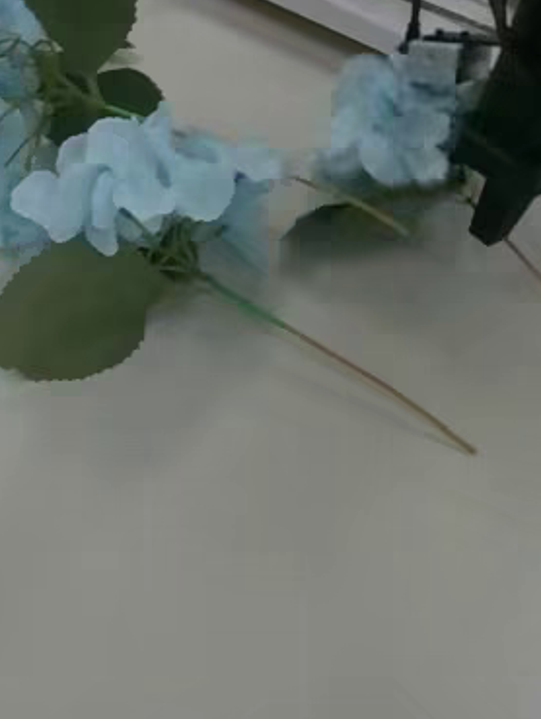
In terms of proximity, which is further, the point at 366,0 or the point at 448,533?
the point at 366,0

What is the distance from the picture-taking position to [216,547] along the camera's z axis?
1.249 feet

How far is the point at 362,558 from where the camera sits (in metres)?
0.40

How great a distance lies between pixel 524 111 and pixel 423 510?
0.23 m

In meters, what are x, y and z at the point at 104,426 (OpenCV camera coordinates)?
(-0.090, 0.037, 0.407)

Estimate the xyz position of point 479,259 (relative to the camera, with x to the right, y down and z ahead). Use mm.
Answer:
(149, -71, 562)

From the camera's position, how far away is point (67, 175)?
383 mm

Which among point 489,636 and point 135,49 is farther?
point 135,49

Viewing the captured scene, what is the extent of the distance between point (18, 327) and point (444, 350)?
264 millimetres

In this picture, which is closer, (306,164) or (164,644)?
(164,644)

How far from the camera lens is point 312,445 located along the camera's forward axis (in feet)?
1.42

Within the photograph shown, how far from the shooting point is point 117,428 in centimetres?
40.8

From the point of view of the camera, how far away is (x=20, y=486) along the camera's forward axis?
1.231 ft

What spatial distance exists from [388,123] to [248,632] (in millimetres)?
323

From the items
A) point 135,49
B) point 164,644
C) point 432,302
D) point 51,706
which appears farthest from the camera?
point 135,49

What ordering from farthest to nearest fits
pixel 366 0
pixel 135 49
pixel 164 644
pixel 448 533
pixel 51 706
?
1. pixel 366 0
2. pixel 135 49
3. pixel 448 533
4. pixel 164 644
5. pixel 51 706

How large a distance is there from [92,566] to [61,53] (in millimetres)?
308

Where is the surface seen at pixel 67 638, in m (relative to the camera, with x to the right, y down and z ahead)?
(-0.093, 0.128, 0.336)

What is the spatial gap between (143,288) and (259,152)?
0.338ft

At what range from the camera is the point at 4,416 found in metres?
0.40

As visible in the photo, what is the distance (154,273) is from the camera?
438mm

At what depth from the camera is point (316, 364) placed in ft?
1.53

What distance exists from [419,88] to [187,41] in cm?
23.6
